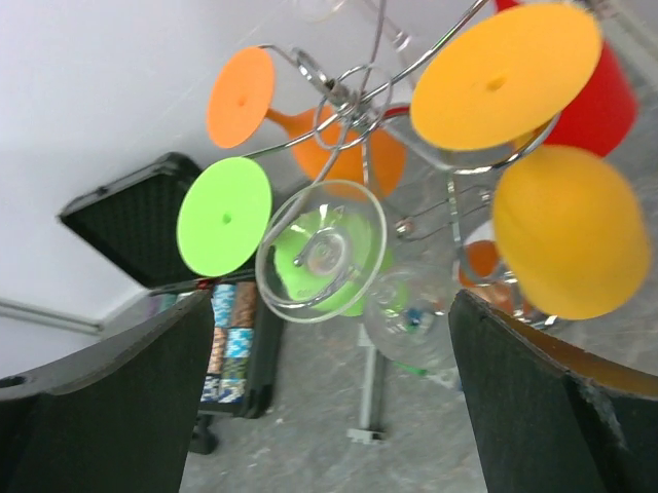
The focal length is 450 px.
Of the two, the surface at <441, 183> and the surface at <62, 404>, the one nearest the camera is the surface at <62, 404>.
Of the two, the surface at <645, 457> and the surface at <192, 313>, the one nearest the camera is the surface at <645, 457>.
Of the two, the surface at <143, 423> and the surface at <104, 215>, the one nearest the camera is the surface at <143, 423>.
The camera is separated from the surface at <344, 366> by 586 millimetres.
